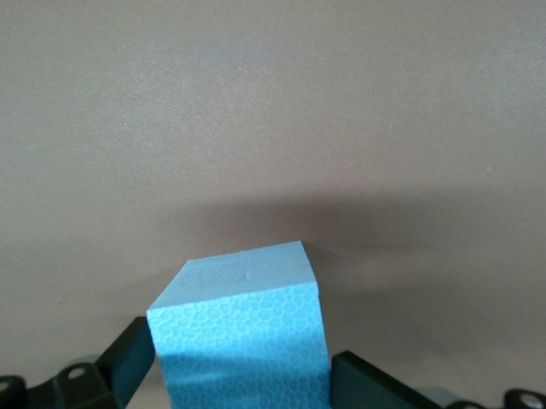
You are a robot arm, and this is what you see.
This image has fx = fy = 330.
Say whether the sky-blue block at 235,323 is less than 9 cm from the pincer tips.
yes
